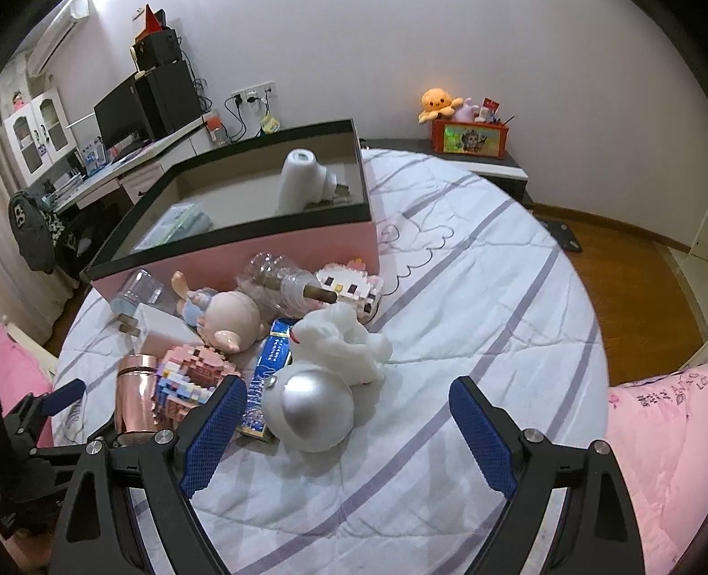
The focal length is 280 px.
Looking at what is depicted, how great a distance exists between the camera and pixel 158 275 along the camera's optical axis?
0.623ft

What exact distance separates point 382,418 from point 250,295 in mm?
111

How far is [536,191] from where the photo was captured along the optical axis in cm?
128.3

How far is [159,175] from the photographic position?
895 mm

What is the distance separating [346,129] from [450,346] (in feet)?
0.99

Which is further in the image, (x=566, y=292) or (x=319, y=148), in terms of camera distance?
(x=319, y=148)

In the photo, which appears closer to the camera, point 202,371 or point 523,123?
point 202,371

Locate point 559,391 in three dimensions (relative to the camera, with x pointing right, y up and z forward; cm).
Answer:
(12.2, -5.8, 12.3)

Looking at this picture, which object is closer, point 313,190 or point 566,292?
point 566,292

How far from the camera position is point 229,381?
0.319ft

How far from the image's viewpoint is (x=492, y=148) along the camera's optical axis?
99.5 cm

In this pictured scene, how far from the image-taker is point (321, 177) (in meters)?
0.24

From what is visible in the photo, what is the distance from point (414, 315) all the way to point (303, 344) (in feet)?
0.26

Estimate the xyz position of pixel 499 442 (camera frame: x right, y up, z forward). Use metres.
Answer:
(0.043, -0.045, 0.065)

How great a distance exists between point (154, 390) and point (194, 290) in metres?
0.10

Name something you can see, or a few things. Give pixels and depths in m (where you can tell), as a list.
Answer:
- rose-gold cup [134,397]: 0.115 m
- blue packet [266,379]
- white cylinder plug [302,182]: 0.238 m
- pig doll [229,320]: 0.156 m
- clear bottle [279,284]
- block toy [193,379]: 0.129 m

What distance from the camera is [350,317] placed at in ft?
0.43

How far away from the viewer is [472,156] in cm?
103.3
